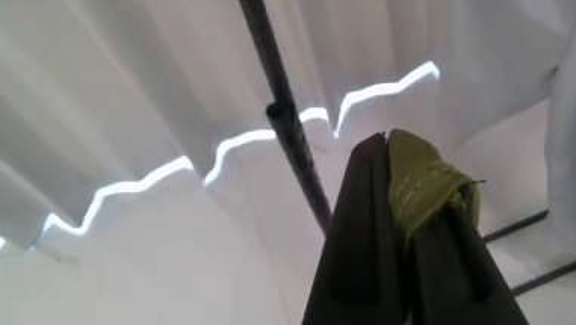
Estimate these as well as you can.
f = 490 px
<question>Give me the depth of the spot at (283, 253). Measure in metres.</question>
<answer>1.270 metres</answer>
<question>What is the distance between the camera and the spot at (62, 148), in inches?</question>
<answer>53.0 inches</answer>
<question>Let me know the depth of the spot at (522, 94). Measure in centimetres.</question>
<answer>73.1 centimetres</answer>
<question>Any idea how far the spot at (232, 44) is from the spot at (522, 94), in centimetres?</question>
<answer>74.4 centimetres</answer>
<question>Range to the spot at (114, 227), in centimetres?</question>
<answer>145.0 centimetres</answer>
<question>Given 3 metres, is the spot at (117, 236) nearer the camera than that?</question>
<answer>yes</answer>
